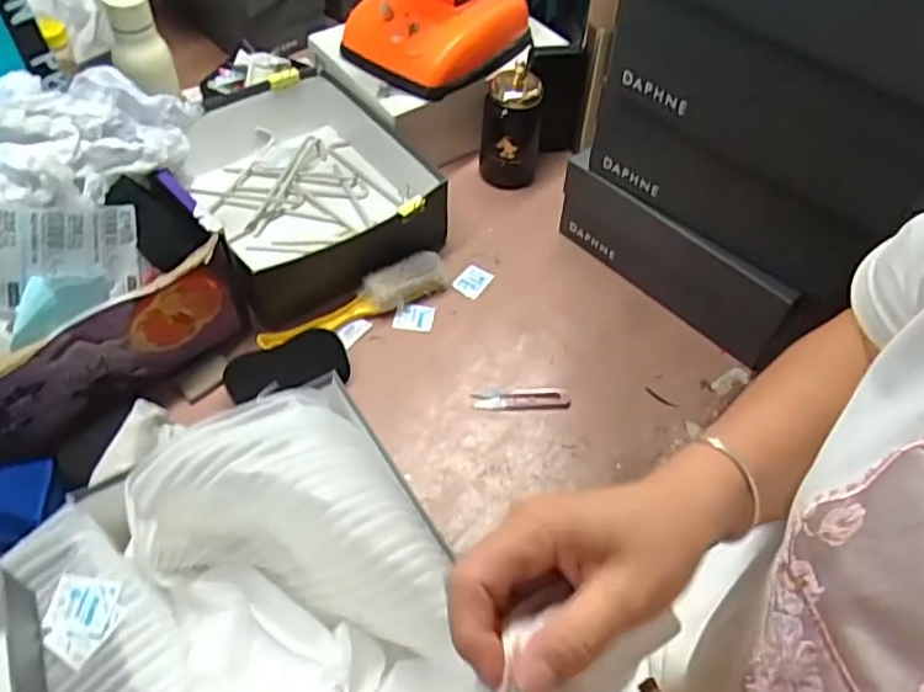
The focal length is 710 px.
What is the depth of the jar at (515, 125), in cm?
92.2
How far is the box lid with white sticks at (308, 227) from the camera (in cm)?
88.2
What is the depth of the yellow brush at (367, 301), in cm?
81.0
